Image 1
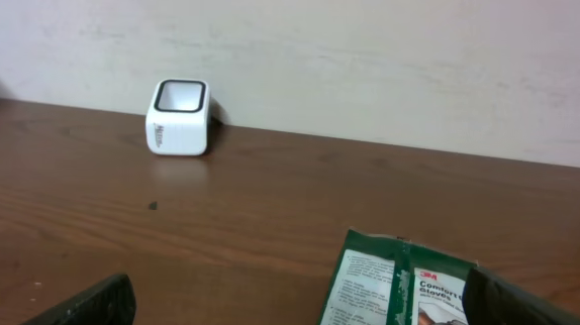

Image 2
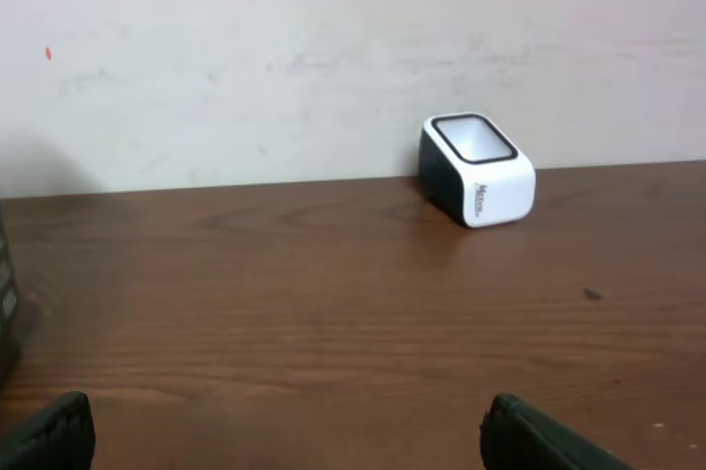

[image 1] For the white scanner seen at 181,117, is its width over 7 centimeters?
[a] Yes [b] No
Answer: a
